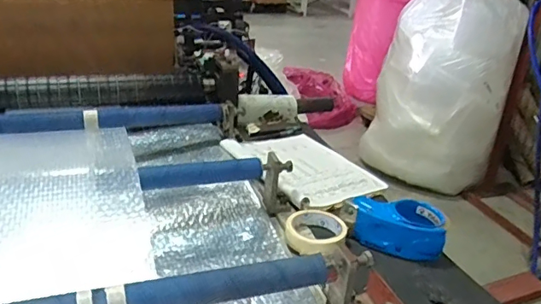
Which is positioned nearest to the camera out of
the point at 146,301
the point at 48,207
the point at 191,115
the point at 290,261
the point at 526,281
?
the point at 146,301

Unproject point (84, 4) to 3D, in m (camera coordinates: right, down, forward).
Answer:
(-0.410, -0.325, 1.090)

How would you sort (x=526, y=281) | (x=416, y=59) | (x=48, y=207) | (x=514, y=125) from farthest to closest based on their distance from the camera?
1. (x=514, y=125)
2. (x=416, y=59)
3. (x=526, y=281)
4. (x=48, y=207)

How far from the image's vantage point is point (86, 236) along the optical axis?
2.019 feet

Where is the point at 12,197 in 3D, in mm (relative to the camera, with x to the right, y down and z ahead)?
(-342, 60, 654)

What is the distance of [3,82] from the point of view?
3.284 ft

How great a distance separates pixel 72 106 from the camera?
1.059 m

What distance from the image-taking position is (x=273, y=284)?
549mm

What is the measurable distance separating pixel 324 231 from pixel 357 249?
0.191ft

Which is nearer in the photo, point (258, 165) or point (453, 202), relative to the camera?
point (258, 165)

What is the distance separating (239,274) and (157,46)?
79.5cm

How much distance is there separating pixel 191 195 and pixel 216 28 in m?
0.511

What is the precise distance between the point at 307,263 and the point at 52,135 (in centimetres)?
57.8

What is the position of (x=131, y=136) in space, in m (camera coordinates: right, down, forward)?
(-0.306, -0.035, 1.090)

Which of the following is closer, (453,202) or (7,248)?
(7,248)

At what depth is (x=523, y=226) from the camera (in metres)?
2.263

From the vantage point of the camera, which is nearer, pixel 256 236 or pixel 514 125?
pixel 256 236

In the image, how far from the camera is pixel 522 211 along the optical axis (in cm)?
239.0

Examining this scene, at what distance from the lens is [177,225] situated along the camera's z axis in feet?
2.554

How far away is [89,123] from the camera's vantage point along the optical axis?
943mm

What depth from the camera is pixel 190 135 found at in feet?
3.543

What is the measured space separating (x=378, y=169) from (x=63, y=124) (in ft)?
6.398

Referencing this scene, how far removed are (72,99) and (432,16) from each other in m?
1.797
